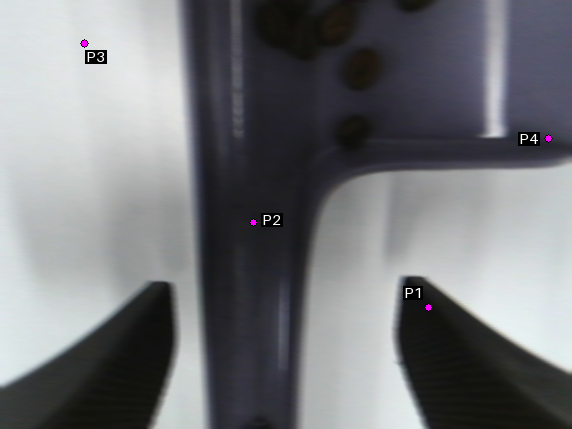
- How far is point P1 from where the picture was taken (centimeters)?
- 10.0 centimetres
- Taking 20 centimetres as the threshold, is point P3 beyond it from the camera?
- No
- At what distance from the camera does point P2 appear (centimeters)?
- 13.4 centimetres
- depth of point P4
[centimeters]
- 13.0 centimetres
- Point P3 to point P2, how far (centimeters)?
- 6.6 centimetres
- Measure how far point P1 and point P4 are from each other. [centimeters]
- 6.8 centimetres
